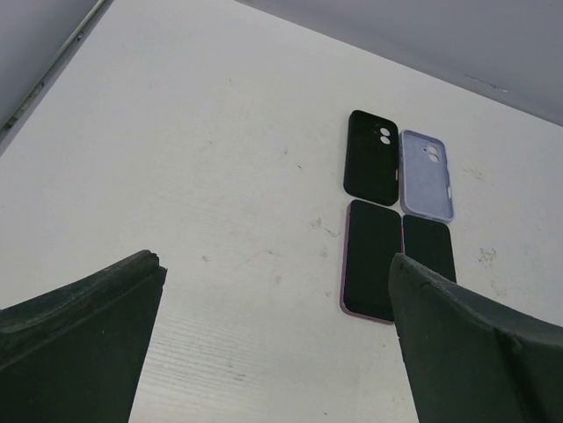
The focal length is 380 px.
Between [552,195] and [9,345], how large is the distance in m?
0.73

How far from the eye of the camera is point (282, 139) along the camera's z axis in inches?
19.95

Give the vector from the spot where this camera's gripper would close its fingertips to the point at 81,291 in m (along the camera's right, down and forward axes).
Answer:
(-0.049, 0.002, -0.049)

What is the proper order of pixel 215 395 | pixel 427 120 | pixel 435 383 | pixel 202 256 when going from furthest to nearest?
1. pixel 427 120
2. pixel 202 256
3. pixel 215 395
4. pixel 435 383

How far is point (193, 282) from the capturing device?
379 millimetres

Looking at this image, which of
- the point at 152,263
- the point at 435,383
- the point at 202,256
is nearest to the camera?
the point at 435,383

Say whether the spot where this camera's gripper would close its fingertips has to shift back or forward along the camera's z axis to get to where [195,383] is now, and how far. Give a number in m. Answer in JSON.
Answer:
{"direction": "forward", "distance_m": 0.185}

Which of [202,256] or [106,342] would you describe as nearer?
[106,342]

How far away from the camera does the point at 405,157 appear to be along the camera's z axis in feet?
1.81

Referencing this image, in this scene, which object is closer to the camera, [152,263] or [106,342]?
[106,342]

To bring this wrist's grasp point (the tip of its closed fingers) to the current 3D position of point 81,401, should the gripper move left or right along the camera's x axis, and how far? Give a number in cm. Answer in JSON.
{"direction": "left", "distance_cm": 4.6}

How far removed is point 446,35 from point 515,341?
725 mm

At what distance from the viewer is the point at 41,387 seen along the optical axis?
7.8 centimetres

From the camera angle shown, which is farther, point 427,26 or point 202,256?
point 427,26

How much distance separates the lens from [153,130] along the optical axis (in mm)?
457

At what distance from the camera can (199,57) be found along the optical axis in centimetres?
54.0

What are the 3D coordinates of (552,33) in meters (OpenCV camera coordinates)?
(0.452, -0.297, 0.626)

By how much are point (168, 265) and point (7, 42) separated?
29.7 cm

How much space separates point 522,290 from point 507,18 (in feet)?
1.45

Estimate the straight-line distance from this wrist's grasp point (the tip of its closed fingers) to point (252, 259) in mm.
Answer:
264

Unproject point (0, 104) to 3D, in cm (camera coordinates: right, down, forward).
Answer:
(-31.0, -11.8, 42.1)

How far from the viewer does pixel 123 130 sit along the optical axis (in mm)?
445

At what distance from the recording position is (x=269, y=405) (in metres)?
0.34

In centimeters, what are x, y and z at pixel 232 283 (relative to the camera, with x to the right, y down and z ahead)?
(-5.0, 7.3, 39.0)

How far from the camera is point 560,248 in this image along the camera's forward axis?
1.821 ft

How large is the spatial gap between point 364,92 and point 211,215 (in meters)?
0.34

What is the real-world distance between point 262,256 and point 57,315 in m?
0.33
